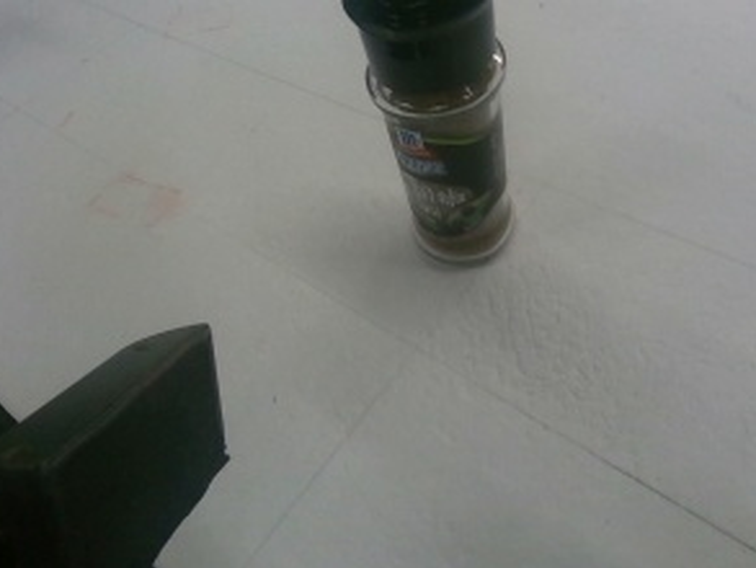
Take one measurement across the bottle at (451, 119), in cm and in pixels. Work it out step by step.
Physical size ≈ 3.4 cm
Opposite edges: (390, 137), (499, 105)
Size in pixels = √((499 - 390)² + (137 - 105)²) = 114 px
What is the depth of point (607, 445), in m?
0.180
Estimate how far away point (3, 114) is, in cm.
32.7
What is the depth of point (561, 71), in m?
0.279
